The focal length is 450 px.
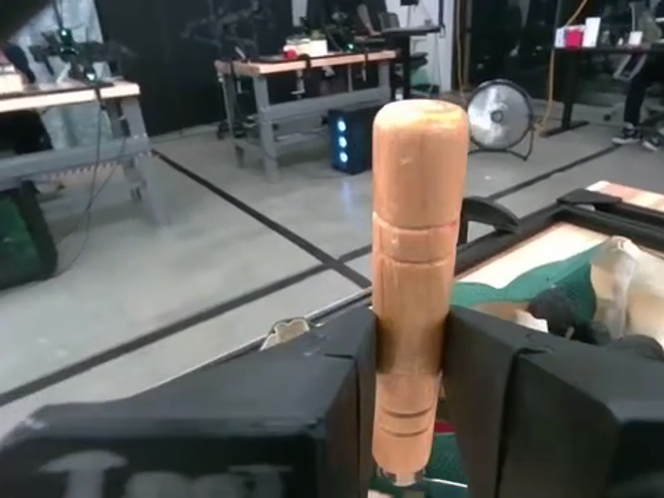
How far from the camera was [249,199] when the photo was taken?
3086 mm

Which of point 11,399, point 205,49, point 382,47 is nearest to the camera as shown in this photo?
point 11,399

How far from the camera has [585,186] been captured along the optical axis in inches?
113.90

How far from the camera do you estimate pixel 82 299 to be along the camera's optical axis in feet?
6.926

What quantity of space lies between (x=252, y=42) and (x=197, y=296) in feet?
6.872

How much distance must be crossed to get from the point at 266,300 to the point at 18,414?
92.6 centimetres

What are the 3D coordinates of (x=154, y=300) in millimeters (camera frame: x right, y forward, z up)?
(-790, 2048, -233)

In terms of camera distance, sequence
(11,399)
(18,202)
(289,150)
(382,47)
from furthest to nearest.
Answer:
(289,150)
(382,47)
(18,202)
(11,399)

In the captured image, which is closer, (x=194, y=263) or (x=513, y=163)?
(x=194, y=263)

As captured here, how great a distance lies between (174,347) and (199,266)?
63.5cm

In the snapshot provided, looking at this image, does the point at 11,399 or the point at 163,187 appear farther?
the point at 163,187

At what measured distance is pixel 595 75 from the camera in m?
4.630

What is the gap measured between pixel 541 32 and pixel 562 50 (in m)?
1.566

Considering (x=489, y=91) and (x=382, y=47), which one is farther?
(x=382, y=47)

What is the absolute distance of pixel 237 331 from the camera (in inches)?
70.82

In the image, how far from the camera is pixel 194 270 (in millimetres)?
2266

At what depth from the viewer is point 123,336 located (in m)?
1.827

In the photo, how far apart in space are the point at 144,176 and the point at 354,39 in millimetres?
2067

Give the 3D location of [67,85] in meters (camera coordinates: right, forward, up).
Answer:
(-1.389, 2.438, 0.862)

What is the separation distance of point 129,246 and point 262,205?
83.0cm

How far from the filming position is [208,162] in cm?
394.5

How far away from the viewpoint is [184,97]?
4.844m

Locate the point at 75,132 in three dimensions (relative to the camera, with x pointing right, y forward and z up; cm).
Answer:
(-218.6, 395.6, 99.8)
